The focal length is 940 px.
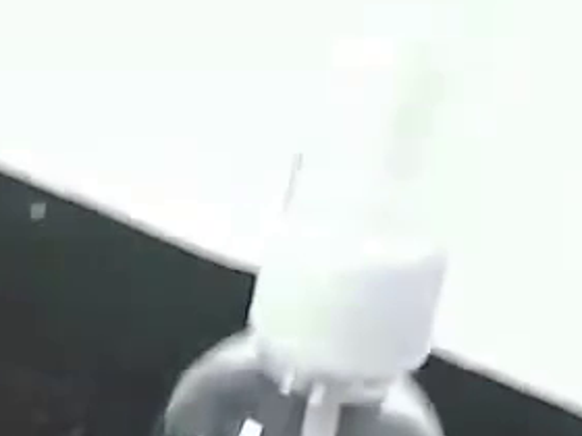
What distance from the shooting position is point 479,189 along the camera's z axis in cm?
38.0

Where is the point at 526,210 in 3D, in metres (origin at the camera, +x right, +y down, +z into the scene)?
(0.089, -0.002, 0.375)

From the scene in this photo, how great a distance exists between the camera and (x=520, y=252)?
0.380 meters

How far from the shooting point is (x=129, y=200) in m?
0.443

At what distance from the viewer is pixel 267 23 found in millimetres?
397

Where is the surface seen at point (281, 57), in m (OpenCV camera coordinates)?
(-0.004, -0.066, 0.398)

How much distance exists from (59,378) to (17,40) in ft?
0.683

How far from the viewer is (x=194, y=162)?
0.427 metres

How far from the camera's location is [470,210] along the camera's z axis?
38.3cm

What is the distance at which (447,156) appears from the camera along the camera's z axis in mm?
382

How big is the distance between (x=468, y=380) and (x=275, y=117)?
0.135 metres

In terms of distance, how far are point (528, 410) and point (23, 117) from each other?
0.268 m

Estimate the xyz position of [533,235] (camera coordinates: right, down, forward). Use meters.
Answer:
(0.092, 0.007, 0.376)

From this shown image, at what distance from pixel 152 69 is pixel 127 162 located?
0.046 m

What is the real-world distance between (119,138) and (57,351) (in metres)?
0.152

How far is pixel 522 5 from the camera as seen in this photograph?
35.8 centimetres

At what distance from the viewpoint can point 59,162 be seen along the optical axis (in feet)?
1.495

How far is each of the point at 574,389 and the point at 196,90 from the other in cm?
20.0
